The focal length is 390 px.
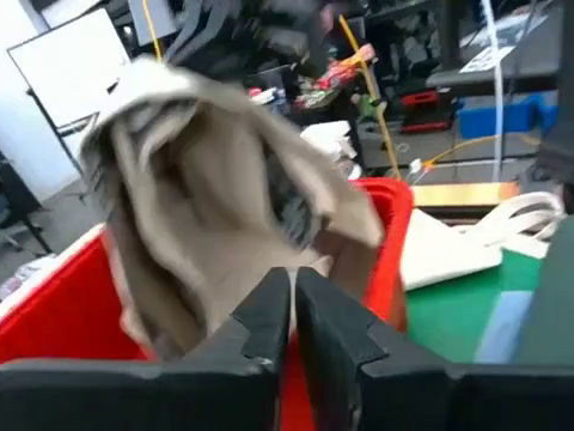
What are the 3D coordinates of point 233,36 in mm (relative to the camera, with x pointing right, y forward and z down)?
(-42, 298, -139)

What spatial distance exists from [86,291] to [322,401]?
53.0 centimetres

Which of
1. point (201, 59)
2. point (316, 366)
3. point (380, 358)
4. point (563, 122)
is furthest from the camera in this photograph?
point (563, 122)

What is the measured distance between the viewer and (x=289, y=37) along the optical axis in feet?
0.968

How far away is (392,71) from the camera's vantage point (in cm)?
341.6

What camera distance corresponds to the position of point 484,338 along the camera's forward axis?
49.0 centimetres

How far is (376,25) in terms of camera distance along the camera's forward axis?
10.676 feet

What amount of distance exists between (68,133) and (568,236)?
498.7 centimetres

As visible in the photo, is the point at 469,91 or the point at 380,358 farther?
the point at 469,91

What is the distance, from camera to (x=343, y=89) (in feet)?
7.205

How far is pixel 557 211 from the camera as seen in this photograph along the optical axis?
0.604 meters

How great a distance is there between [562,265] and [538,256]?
0.642 feet

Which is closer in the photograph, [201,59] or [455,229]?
[201,59]

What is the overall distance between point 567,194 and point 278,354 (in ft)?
2.110

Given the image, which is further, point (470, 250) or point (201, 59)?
point (470, 250)

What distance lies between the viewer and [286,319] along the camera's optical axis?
2.90 inches

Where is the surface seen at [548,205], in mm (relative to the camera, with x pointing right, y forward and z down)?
(396, 619, -15)

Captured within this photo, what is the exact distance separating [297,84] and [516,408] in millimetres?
2349

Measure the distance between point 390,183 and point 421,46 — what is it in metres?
3.346

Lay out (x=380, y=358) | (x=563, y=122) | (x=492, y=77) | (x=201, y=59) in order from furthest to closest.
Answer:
(x=492, y=77) > (x=563, y=122) > (x=201, y=59) > (x=380, y=358)

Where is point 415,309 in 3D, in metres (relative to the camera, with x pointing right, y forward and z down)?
(0.183, 0.569, 0.135)

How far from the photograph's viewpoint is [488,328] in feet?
1.637

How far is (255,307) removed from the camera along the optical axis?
79 millimetres
